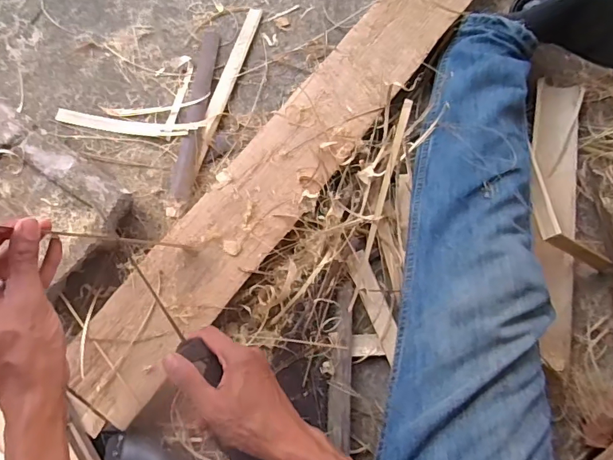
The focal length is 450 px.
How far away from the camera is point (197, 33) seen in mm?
739

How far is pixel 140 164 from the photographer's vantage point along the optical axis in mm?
685

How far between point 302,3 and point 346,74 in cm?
19.1

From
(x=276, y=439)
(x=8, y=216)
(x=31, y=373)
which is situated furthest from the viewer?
(x=8, y=216)

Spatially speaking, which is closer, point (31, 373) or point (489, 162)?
point (31, 373)

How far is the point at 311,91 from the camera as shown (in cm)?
67.1

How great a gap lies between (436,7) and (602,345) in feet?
1.830

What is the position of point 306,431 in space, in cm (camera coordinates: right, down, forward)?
(-0.2, 17.0, 39.7)

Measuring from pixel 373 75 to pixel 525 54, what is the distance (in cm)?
22.7

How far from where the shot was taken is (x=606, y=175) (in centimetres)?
71.7

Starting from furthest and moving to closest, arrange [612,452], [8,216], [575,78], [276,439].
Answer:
1. [575,78]
2. [612,452]
3. [8,216]
4. [276,439]

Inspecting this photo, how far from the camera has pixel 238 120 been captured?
0.712 metres

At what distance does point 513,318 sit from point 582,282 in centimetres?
27.3

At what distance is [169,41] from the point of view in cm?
73.7

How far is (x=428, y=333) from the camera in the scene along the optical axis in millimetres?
509

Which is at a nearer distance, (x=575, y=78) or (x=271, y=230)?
(x=271, y=230)

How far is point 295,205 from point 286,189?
0.028m

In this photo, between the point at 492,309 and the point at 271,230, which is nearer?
the point at 492,309

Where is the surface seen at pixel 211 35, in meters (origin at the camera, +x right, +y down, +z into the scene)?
(-0.166, -0.339, 0.740)

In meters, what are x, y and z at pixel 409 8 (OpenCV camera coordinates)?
(0.166, -0.361, 0.716)

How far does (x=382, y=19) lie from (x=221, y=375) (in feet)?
1.944

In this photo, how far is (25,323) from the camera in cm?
30.9

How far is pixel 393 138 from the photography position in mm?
682
